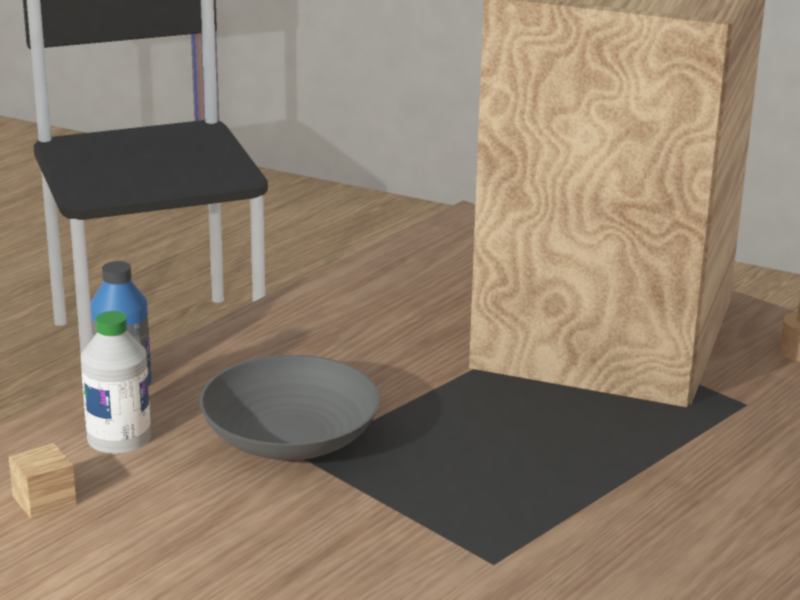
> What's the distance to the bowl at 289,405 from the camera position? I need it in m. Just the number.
1.77
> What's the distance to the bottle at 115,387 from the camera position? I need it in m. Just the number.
1.66
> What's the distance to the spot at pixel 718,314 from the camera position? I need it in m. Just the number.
1.92
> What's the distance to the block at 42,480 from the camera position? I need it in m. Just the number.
1.58
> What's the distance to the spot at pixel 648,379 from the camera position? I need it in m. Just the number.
1.79
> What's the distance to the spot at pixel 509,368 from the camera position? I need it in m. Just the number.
1.85
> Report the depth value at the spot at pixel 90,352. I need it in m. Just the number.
1.66
